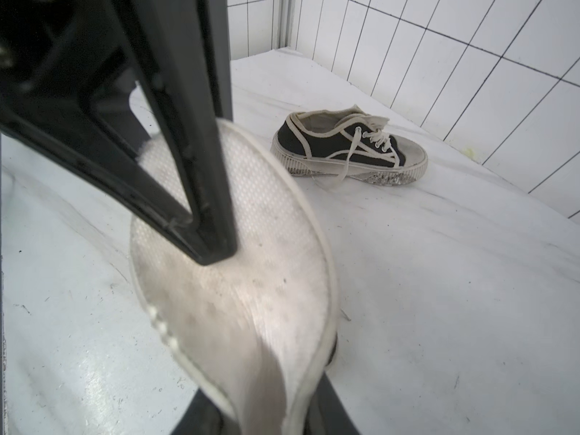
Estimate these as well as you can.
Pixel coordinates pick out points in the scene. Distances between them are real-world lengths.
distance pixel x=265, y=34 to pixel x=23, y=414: 838 millimetres
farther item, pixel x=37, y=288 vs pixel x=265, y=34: pixel x=265, y=34
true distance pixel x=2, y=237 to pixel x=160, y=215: 401 millimetres
